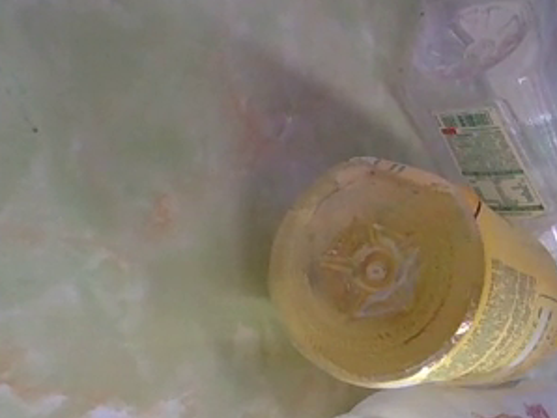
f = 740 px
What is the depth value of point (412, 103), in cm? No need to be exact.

33 centimetres.

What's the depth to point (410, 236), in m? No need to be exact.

0.21 metres.

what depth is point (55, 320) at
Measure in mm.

181 millimetres.

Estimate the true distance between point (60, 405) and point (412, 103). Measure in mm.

211 millimetres.

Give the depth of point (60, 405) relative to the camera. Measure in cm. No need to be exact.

18 centimetres.

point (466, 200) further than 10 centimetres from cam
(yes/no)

Yes.

